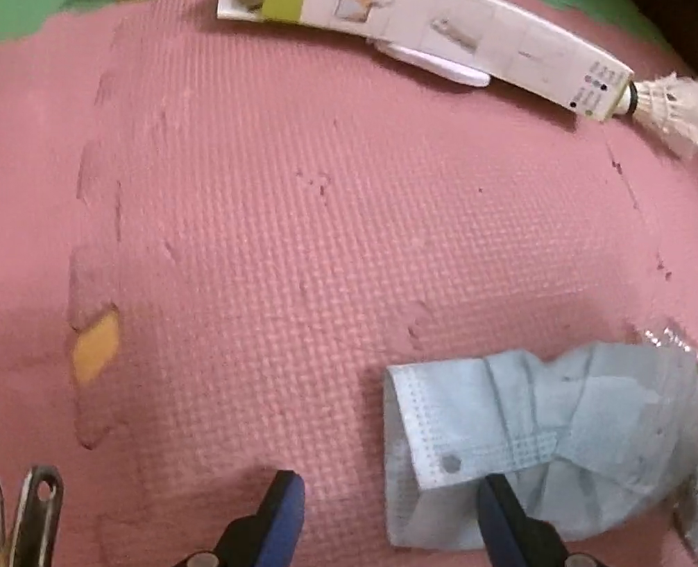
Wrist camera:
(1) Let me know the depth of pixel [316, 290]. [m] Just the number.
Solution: 0.149
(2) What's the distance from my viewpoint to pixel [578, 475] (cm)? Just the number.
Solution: 11.1
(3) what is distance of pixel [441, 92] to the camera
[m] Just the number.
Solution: 0.203
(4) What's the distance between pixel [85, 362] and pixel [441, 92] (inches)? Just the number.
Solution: 7.9
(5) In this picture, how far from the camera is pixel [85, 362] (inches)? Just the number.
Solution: 5.1
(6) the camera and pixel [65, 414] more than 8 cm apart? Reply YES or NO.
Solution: YES
